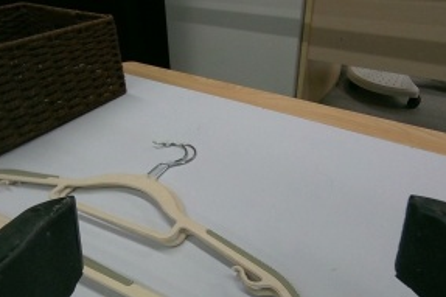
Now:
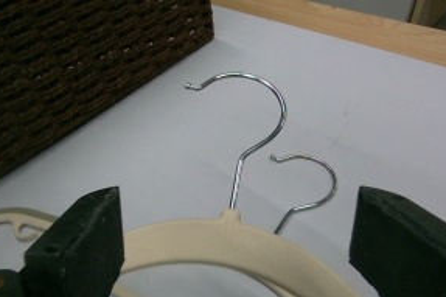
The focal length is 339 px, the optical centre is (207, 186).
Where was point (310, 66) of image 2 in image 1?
[183, 106]
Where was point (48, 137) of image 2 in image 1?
[10, 143]
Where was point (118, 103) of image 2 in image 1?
[59, 127]
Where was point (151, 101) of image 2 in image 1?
[81, 126]
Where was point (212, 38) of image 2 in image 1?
[125, 92]
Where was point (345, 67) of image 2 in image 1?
[203, 107]
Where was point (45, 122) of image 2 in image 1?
[9, 132]
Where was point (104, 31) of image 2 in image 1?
[52, 80]
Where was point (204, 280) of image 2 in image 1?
[107, 202]
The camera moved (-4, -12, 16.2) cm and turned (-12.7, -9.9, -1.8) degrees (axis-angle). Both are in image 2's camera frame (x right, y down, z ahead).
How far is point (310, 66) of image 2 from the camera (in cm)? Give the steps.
Match in image 1: (183, 106)
Lens distortion: small
Corrected for the turn = (183, 106) rotated by (12.7, 9.9, 1.8) degrees = (246, 20)
Parallax in x = 246 - 310 = -64 px
Pixels from centre = 246 - 207 = 39 px
Depth = (focal length * move right - pixels from centre * move ahead) / parallax = (339 * (-4) - 39 * 16.2) / (-64) = (-1356 - 631.8) / (-64) = -1987.8 / (-64) = 31.1 cm
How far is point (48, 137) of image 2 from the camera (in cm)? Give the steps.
Match in image 1: (10, 143)
Lens distortion: small
Corrected for the turn = (10, 143) rotated by (12.7, 9.9, 1.8) degrees = (76, 65)
Parallax in y = 65 - 137 = -72 px
Pixels from centre = 65 - 186 = -121 px
Depth = (focal length * move down - pixels from centre * move ahead) / parallax = (339 * (-12) - (-121) * 16.2) / (-72) = (-4068 - (-1960.2)) / (-72) = -2107.8 / (-72) = 29.3 cm
